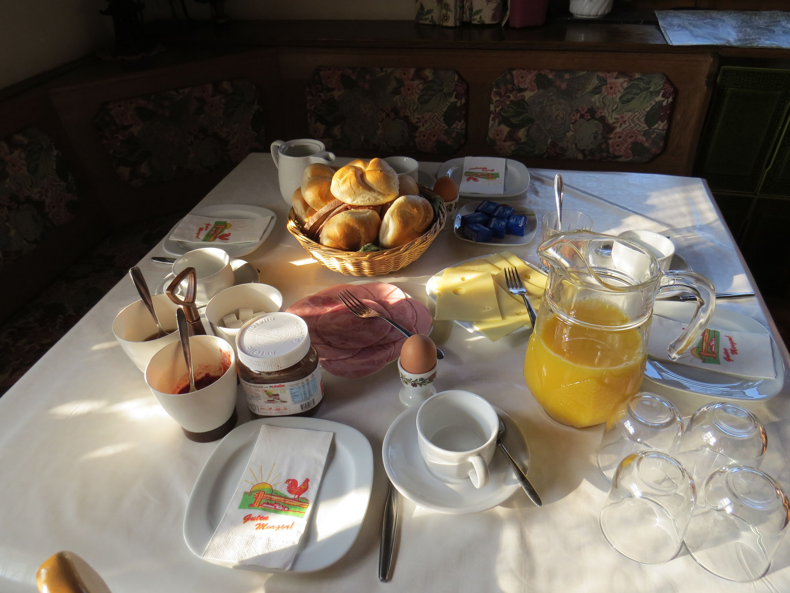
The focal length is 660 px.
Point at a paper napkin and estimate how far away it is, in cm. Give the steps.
Pixel: (272, 499)
Opposite edges: (239, 562), (307, 431)
Apparent span = sqrt((307 - 239)^2 + (562 - 431)^2) = 148 px
Actual span: about 14.5 cm
Distance from the camera = focal length * actual span / apparent span = 660 * 14.5 / 148 = 64.7 cm
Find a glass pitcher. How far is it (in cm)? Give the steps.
Pixel: (600, 324)
Opposite edges: (554, 417), (639, 245)
Apparent span = sqrt((639 - 554)^2 + (417 - 245)^2) = 192 px
Actual span: about 19.7 cm
Distance from the camera = focal length * actual span / apparent span = 660 * 19.7 / 192 = 67.7 cm
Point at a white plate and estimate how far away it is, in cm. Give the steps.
Pixel: (331, 494)
Opposite edges: (190, 497), (372, 485)
Apparent span = sqrt((372 - 190)^2 + (497 - 485)^2) = 182 px
Actual span: about 18.1 cm
Distance from the camera = focal length * actual span / apparent span = 660 * 18.1 / 182 = 65.6 cm
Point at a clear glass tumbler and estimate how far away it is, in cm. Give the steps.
Pixel: (648, 507)
Opposite edges: (638, 561), (659, 452)
Apparent span = sqrt((659 - 638)^2 + (561 - 452)^2) = 111 px
Actual span: about 10.5 cm
Distance from the camera = focal length * actual span / apparent span = 660 * 10.5 / 111 = 62.4 cm
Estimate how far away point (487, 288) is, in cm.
89.7
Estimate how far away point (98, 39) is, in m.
1.935
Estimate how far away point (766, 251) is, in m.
1.959
